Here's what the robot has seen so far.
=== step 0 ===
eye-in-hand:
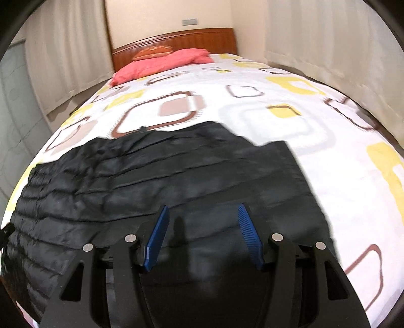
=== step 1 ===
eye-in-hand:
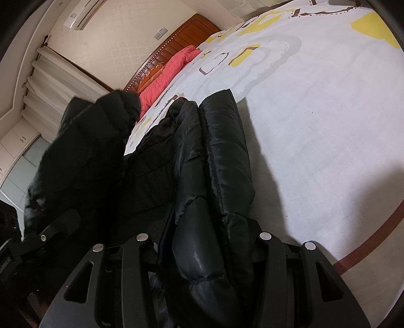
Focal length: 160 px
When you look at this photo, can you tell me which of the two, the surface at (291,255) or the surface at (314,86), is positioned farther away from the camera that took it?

The surface at (314,86) is deeper.

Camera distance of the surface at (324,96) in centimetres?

Roughly 8.6 cm from the viewpoint.

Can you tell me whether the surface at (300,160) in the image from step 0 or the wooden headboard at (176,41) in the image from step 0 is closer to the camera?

Should be the surface at (300,160) in the image from step 0.

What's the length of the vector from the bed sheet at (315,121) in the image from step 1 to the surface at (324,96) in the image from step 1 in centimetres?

3.0 cm or so.

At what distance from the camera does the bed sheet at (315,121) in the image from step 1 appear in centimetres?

Roughly 8.7 cm from the viewpoint.

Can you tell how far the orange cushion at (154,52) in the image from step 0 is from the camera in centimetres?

95.1 cm or so.

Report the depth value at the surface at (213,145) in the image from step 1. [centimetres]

Close to 10.8 cm.

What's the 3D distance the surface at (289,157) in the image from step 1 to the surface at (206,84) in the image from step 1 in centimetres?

29.9 cm or so.

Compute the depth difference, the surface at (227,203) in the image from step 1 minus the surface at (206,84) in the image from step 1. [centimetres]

That's about -23.5 cm.

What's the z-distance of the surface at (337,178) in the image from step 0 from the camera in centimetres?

About 17.5 cm from the camera.

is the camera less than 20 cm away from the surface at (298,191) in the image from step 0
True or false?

true

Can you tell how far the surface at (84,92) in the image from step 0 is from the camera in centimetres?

Roughly 125.9 cm.

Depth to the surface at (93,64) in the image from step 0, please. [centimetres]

It's roughly 103.9 cm from the lens.

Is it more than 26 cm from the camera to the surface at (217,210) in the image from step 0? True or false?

false

